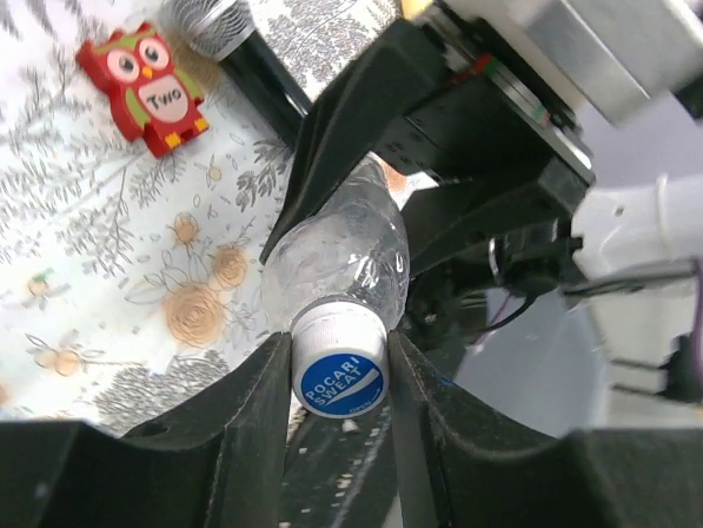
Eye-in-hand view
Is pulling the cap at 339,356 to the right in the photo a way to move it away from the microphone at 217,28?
yes
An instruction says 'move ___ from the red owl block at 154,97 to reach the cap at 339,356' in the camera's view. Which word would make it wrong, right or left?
left
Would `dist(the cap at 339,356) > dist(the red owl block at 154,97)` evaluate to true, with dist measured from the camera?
no
